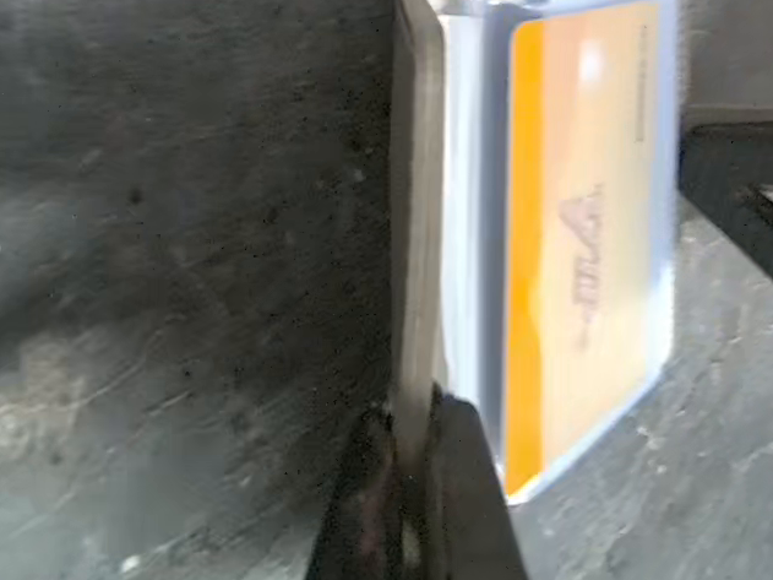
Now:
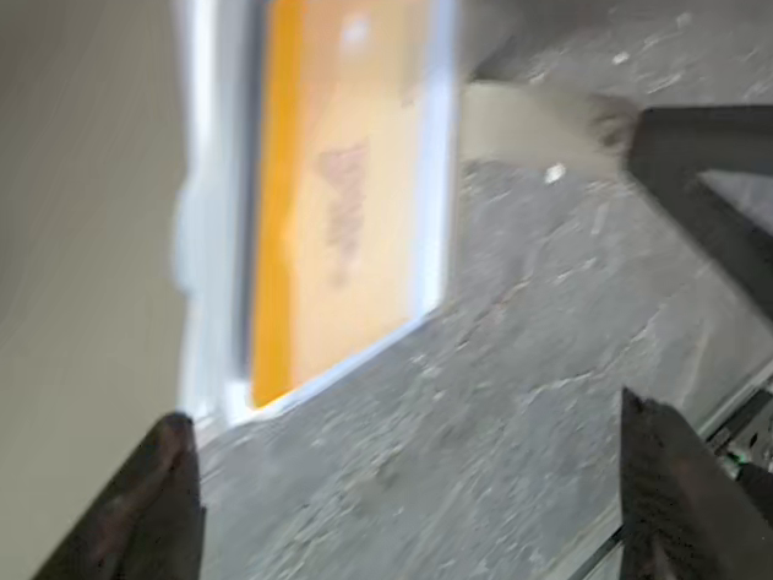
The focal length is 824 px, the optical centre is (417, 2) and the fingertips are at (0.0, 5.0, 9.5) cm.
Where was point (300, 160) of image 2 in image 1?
[544, 210]
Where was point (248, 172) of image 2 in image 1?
[494, 229]
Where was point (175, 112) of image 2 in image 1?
[417, 169]
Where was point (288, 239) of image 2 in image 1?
[536, 300]
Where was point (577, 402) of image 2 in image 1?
out of view
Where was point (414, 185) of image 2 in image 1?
[647, 233]
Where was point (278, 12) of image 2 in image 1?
[519, 49]
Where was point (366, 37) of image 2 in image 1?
[601, 69]
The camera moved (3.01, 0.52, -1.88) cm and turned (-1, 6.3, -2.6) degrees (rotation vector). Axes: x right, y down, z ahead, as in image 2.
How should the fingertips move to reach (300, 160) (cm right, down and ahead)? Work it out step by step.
In image 1: (544, 210)
Lens distortion: small
With the camera's turn undone = (544, 210) rotated by (1, -6.3, 2.6) degrees = (443, 196)
Disparity in x = 443 − 300 = 143 px
Pixels from centre = 443 − 417 = 26 px
Depth = (focal length × move right − pixels from centre × move ahead) ÷ disparity = (824 × 3.01 − 26 × (-1.88)) ÷ 143 = (2480.24 − (-48.88)) ÷ 143 = 2529.12 ÷ 143 = 17.7 cm
Right of the camera ≈ -2.5 cm
Down from the camera ≈ 3.2 cm
From the fingertips = (right, down, depth) − fingertips = (-2.5, 3.2, 17.7) − (0.0, 5.0, 9.5) = (-2.5, -1.8, 8.2) cm
Would the fingertips close on that exact spot? no
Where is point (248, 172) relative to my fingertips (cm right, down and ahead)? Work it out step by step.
In image 1: (494, 229)
Lens distortion: small
With the camera's turn undone = (494, 229) rotated by (1, -6.3, 2.6) degrees = (393, 214)
Disparity in x = 393 − 248 = 145 px
Pixels from centre = 393 − 417 = -24 px
Depth = (focal length × move right − pixels from centre × move ahead) ÷ disparity = (824 × 3.01 − (-24) × (-1.88)) ÷ 145 = (2480.24 − 45.12) ÷ 145 = 2435.12 ÷ 145 = 16.8 cm
Right of the camera ≈ -3.4 cm
Down from the camera ≈ 3.3 cm
From the fingertips = (right, down, depth) − fingertips = (-3.4, 3.3, 16.8) − (0.0, 5.0, 9.5) = (-3.4, -1.7, 7.3) cm
Would the fingertips close on that exact spot? no
